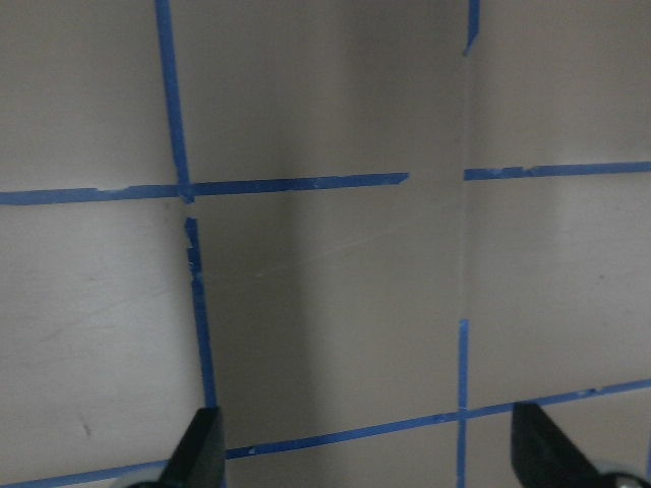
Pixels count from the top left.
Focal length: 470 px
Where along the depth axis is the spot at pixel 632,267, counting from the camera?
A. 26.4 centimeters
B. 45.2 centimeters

B. 45.2 centimeters

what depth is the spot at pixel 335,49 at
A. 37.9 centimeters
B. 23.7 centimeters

A. 37.9 centimeters

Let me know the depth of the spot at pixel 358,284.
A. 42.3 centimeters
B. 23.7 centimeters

A. 42.3 centimeters

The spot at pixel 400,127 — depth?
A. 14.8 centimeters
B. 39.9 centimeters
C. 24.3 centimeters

B. 39.9 centimeters

